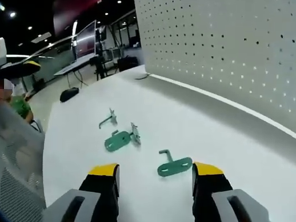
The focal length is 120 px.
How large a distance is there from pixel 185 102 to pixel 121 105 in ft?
0.524

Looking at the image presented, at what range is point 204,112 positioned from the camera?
0.756ft

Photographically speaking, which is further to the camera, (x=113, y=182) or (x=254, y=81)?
(x=254, y=81)

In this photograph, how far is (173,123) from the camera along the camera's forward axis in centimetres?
22.2

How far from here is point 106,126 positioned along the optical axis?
0.246 metres

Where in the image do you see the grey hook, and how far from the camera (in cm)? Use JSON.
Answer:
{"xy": [111, 117], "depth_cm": 25.4}

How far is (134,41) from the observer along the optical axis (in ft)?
8.334

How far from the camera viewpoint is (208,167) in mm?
85

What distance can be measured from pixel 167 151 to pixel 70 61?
17.751ft

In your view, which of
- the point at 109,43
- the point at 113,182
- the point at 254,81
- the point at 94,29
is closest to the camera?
the point at 113,182

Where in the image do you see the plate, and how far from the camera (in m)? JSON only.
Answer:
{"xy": [239, 47], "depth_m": 0.158}

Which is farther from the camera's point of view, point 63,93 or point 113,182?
point 63,93

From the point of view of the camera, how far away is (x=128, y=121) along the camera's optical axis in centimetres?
24.6

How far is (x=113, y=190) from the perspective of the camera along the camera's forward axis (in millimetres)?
64

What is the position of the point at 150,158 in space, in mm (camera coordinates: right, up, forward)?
(3, -69, 166)

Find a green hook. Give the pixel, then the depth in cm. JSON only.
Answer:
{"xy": [174, 166], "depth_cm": 13.4}

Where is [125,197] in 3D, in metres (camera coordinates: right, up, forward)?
(-0.030, -0.107, 0.119)

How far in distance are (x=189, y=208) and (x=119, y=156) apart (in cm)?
12.7

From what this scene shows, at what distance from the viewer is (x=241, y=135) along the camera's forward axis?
15.9 cm

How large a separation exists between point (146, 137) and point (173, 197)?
11.2 cm
